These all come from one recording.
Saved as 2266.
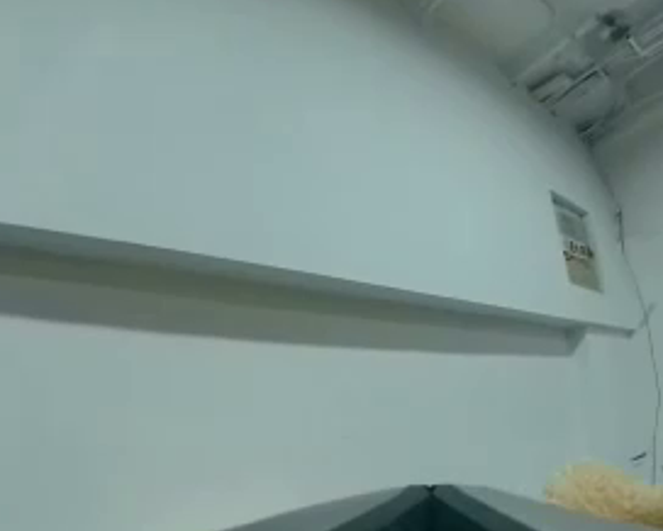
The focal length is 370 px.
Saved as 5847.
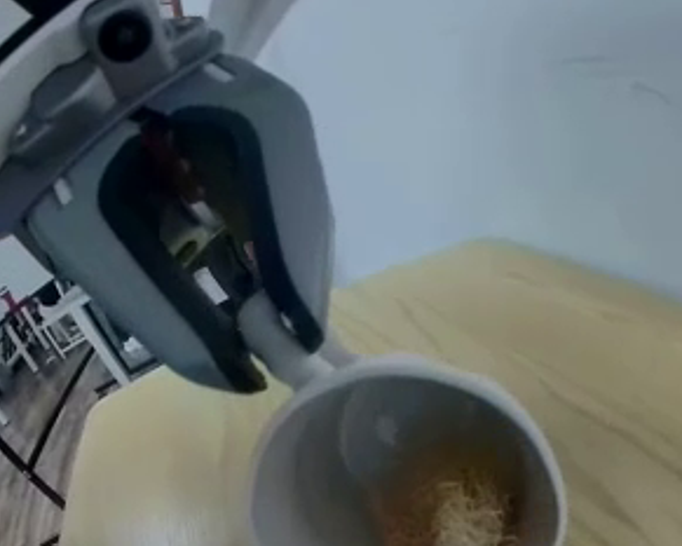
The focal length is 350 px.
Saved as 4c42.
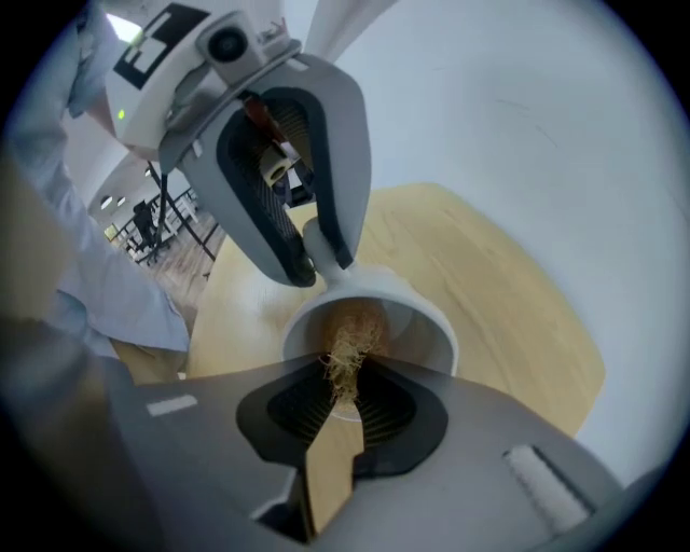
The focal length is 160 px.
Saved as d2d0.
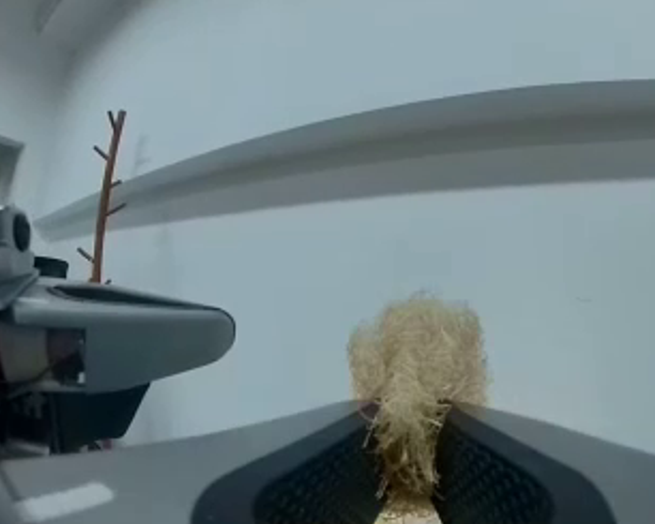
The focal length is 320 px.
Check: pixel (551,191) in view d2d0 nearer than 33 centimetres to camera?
No.
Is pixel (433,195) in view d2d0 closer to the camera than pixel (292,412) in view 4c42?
No.
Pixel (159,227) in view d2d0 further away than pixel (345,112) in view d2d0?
Yes.
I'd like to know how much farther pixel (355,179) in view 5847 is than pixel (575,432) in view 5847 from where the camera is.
81.1 centimetres.
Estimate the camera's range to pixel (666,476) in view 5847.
11.6 centimetres.
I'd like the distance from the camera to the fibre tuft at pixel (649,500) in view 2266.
9.6 centimetres.
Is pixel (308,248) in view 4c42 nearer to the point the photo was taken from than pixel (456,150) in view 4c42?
Yes.
